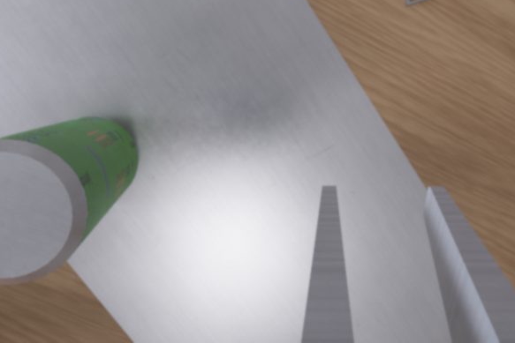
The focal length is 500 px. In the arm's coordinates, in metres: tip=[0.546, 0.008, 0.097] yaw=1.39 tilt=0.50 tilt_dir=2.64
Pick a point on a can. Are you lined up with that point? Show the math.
Can: pixel (30, 197)
Going straight down, the gripper lands at: (295, 139)
Offset right in the picture ≈ -0.115 m
Offset up in the picture ≈ -0.005 m
Picture right, in the arm's axes = (cos(yaw), sin(yaw)) = (cos(1.39), sin(1.39)) = (0.180, 0.984)
Picture up, in the arm's axes = (-sin(yaw), cos(yaw)) = (-0.984, 0.180)
Move = offset right × picture right + offset up × picture up = -0.115 × (0.180, 0.984) + (-0.005) × (-0.984, 0.180) = (-0.016, -0.114) m
Goal = tip + move = (0.546, 0.008) + (-0.016, -0.114) = (0.530, -0.106) m
Length of the move = √((-0.016)² + (-0.114)²) = 0.115 m
Lined up (within 0.02 m)? 0.115 ≥ 0.02, so no
